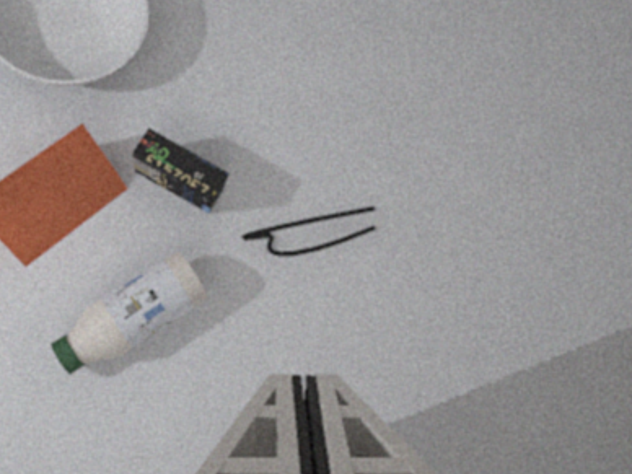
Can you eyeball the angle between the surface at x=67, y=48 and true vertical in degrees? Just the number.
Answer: 90
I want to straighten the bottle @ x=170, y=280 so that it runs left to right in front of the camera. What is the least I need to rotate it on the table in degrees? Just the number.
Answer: 36
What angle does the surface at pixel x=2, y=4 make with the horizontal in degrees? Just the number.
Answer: 55
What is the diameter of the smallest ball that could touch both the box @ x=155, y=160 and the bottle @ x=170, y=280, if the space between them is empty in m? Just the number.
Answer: 0.052
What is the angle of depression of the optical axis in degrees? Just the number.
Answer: 70
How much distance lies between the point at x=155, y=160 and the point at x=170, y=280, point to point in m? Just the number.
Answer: 0.104
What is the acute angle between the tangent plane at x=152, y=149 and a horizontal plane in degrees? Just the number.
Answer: 1
